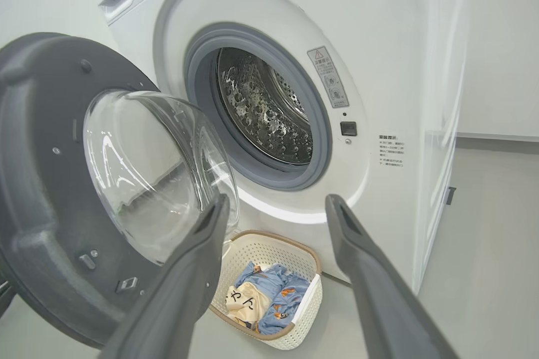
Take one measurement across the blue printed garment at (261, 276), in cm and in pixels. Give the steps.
Real size ≈ 12.0 cm
Edge pixels: (243, 270), (284, 284)
Size in pixels = √((284 - 243)² + (284 - 270)²) = 43 px
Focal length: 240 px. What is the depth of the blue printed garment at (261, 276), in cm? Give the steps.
Depth = focal length · real size / size in pixels = 240 · 12.0 / 43 = 67.0 cm
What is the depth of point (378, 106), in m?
0.284
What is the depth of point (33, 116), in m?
0.223
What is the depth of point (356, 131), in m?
0.344
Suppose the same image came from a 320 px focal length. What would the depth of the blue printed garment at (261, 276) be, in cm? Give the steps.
Depth = focal length · real size / size in pixels = 320 · 12.0 / 43 = 89.3 cm
